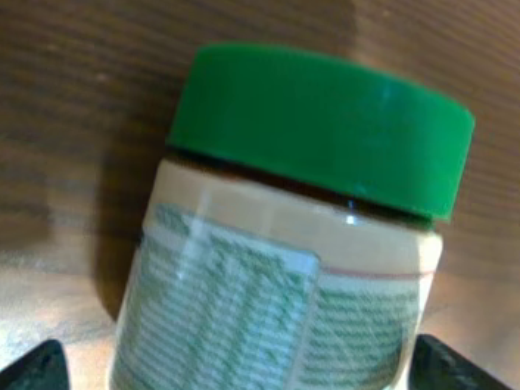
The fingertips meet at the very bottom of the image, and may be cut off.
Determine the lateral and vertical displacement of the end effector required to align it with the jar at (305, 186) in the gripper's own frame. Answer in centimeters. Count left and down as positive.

-1.3, -3.9

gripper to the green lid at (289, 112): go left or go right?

right

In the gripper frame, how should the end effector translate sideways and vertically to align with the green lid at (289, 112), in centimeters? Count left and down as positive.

-1.0, -5.1

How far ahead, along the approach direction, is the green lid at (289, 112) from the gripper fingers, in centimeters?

1.1

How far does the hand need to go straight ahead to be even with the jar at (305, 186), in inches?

0.3

